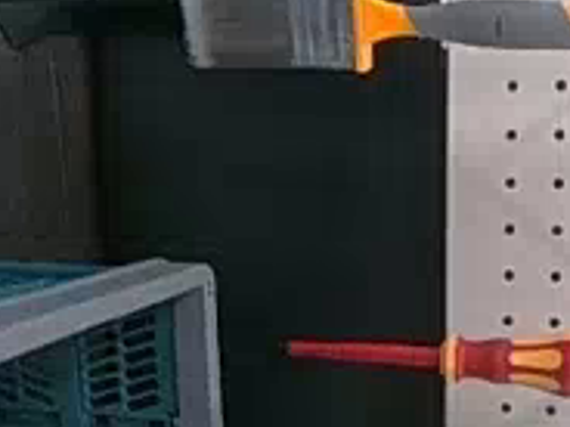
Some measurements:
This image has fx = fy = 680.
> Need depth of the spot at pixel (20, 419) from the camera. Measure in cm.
40.7
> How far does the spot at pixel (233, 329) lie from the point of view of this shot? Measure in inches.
19.4
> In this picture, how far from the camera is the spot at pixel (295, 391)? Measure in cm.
47.8
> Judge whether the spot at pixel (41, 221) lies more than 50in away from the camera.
No.
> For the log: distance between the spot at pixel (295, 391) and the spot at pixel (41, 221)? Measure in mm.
208
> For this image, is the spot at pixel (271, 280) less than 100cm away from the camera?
Yes.
